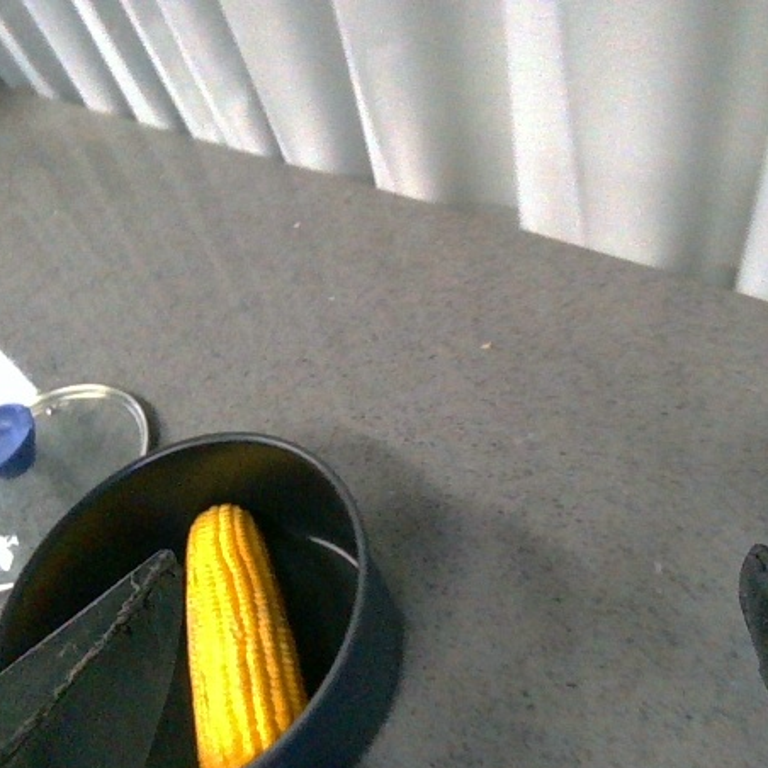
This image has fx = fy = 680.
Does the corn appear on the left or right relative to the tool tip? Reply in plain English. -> From what I can see, left.
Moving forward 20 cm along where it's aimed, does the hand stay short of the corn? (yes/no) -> No
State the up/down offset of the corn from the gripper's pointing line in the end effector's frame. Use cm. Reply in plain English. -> Estimate: 17.9 cm down.
